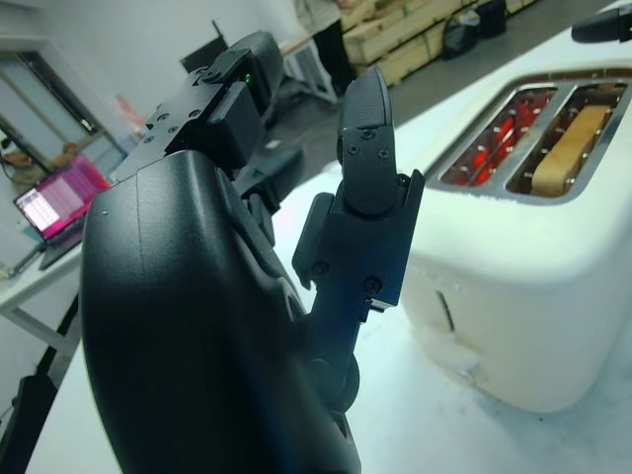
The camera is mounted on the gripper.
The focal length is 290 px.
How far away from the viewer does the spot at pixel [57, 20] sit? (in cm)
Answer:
235.5 cm
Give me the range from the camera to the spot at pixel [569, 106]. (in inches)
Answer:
6.6 in
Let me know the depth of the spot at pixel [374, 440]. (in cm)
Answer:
20.0 cm
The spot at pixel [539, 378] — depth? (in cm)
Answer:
14.1 cm
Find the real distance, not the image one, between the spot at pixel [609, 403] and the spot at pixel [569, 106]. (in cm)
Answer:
17.0 cm
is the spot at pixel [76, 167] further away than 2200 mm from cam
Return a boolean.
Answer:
false
